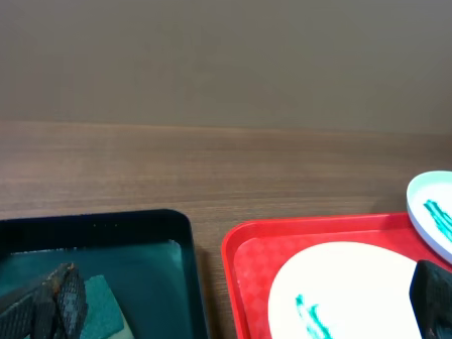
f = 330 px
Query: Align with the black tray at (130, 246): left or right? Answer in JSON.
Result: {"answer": "left"}
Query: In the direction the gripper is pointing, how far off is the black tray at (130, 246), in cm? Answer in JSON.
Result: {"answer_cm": 18.7}
